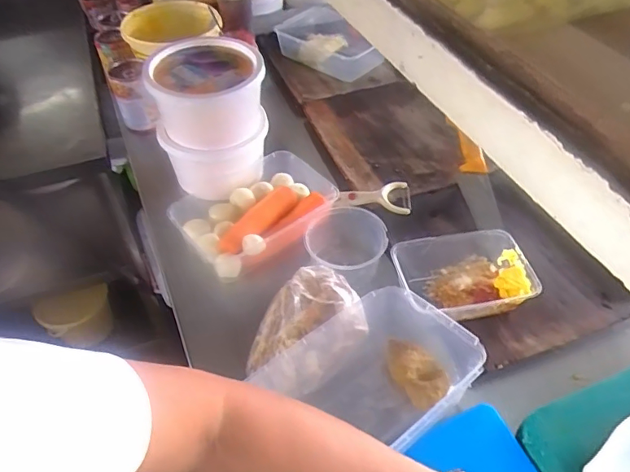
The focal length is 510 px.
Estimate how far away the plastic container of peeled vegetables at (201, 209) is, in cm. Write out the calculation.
Opposite edges: (190, 246), (327, 178)
Actual size ~ 23.5 cm
Size in pixels = sqrt((327 - 190)**2 + (246 - 178)**2) = 153 px
Depth = focal length * actual size / size in pixels = 510 * 23.5 / 153 = 78.3 cm
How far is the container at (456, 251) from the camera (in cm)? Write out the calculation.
Opposite edges: (402, 286), (530, 265)
Actual size ~ 17.6 cm
Size in pixels = sqrt((530 - 402)**2 + (286 - 265)**2) = 130 px
Depth = focal length * actual size / size in pixels = 510 * 17.6 / 130 = 69.0 cm
